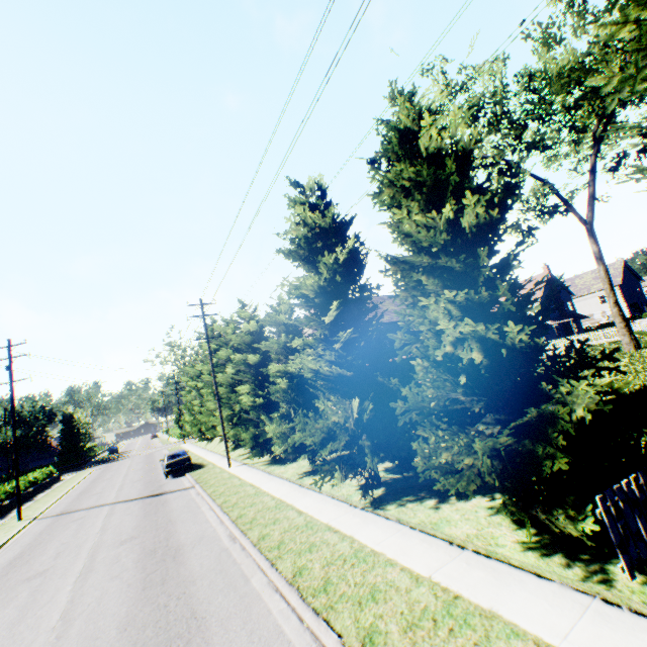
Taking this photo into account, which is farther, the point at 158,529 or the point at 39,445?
the point at 39,445

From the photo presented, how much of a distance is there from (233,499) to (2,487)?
27.1 meters

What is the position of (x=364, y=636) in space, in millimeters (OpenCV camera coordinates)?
(631, 4825, 4988)

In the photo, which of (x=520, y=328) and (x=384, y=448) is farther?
(x=384, y=448)

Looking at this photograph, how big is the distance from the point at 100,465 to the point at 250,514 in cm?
5025

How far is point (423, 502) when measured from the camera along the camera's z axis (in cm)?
939

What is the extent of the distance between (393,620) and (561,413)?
434 cm

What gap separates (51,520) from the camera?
19203mm

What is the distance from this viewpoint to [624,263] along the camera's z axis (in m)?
57.5

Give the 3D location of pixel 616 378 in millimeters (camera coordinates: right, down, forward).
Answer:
(12277, 2311, 13570)

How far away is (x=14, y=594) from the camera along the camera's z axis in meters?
9.86

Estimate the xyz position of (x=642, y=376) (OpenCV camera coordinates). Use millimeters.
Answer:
(12648, 2105, 12828)

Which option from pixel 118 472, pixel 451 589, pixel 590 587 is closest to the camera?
pixel 590 587

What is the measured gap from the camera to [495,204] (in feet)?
23.3

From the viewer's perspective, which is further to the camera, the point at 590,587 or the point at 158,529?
the point at 158,529

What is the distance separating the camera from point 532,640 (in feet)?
14.0

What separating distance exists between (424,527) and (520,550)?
2.13 metres

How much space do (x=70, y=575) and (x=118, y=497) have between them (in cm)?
1220

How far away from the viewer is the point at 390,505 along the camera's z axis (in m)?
9.72

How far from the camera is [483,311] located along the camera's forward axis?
691 cm

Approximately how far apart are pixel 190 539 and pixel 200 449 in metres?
28.5

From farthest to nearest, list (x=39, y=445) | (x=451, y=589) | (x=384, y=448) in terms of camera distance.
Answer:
(x=39, y=445) → (x=384, y=448) → (x=451, y=589)

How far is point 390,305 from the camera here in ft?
123
